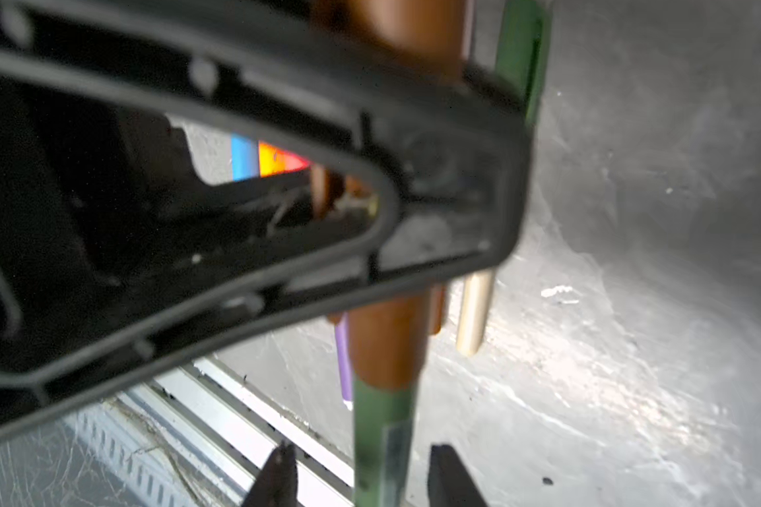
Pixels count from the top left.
<question>What move do the gripper fingers need, in their own frame, to reach the green cap @ column 522, row 45? Tell me briefly.</question>
<answer>Roughly 64 mm right, 65 mm up and 112 mm forward.</answer>
